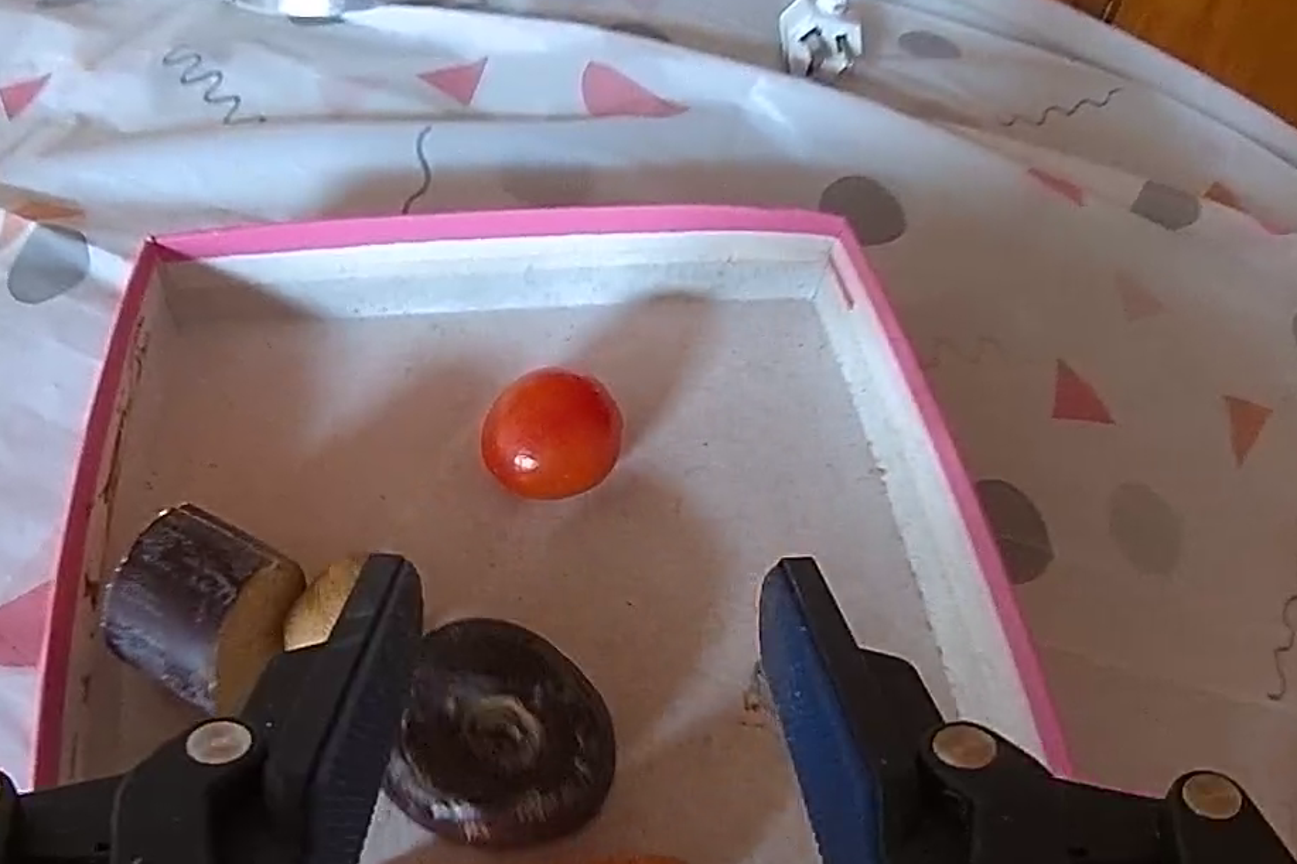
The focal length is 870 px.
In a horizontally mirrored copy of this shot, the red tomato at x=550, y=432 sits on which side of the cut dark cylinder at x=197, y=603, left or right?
left
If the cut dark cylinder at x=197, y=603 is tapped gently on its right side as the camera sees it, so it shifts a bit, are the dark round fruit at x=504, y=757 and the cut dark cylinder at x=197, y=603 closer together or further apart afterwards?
further apart
